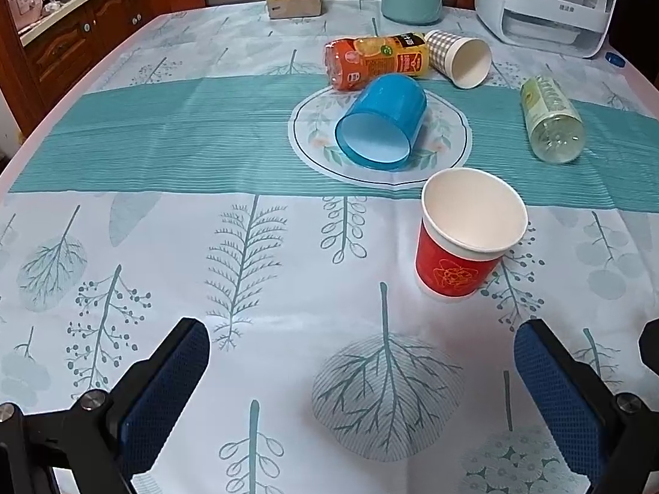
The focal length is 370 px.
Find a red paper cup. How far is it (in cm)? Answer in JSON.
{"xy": [464, 235], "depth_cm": 22.6}
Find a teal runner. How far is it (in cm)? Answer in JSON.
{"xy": [191, 135], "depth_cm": 38.6}
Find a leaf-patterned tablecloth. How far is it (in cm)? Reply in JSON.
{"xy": [179, 268], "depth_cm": 27.5}
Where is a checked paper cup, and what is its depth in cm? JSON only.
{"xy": [459, 58], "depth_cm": 43.7}
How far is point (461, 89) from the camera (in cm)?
46.2
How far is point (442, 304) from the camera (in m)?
0.263
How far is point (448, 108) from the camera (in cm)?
42.7
